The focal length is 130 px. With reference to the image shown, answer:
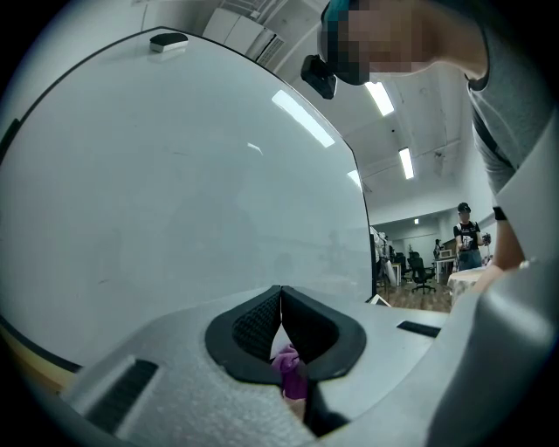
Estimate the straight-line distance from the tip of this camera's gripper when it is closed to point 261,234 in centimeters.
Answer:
12.0

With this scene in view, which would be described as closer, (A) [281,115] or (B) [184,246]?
(B) [184,246]

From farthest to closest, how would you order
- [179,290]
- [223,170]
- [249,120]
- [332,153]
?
[332,153] > [249,120] > [223,170] > [179,290]

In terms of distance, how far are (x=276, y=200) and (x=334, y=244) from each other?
228mm

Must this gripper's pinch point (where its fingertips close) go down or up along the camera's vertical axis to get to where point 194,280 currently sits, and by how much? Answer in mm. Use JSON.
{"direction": "down", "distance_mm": 22}

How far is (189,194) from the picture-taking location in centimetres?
15.7

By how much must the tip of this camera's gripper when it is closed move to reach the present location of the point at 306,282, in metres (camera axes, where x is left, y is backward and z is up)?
(-0.048, -0.154, -0.078)

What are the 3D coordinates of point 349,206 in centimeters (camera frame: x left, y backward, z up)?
(-28.3, -49.7, 6.0)

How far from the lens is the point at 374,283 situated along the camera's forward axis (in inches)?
21.58

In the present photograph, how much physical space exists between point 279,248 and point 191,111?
30.1 centimetres

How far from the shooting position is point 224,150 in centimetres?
20.0

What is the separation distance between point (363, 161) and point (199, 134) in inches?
156.78

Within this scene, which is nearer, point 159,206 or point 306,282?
point 159,206

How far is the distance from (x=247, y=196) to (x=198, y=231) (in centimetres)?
9.5

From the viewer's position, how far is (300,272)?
0.259 m

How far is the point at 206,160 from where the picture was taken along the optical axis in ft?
0.586

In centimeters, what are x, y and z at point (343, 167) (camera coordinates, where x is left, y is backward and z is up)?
(-29.7, -55.6, 25.3)

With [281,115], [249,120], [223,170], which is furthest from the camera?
[281,115]

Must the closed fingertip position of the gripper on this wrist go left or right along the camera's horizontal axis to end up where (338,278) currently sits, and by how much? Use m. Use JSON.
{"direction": "right", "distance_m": 0.162}

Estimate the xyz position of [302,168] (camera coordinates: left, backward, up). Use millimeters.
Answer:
(-60, -333, 139)

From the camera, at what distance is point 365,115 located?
1.801 meters

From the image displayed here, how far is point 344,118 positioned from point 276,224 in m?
2.887

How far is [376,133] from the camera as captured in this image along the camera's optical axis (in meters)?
2.105

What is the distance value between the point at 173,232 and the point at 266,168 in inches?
7.78

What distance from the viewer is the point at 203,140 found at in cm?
17.9

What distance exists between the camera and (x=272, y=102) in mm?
315

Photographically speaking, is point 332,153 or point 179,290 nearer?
point 179,290
